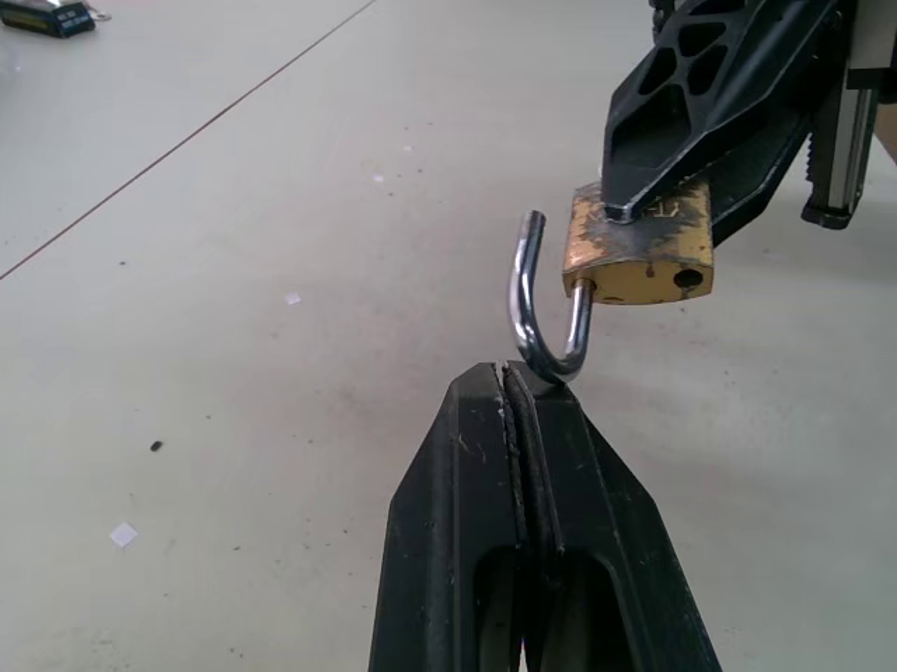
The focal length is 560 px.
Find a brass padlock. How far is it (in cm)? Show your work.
Position in the image: (655, 258)
Edge pixels: (567, 245), (711, 241)
Apparent span = √((711 − 567)² + (245 − 241)²) = 144 px
Real span ≈ 2.3 cm
Depth = focal length × real span ÷ apparent span = 560 × 2.3 ÷ 144 = 8.9 cm
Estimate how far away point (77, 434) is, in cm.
15.4
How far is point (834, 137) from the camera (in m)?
0.12
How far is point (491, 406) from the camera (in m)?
0.08
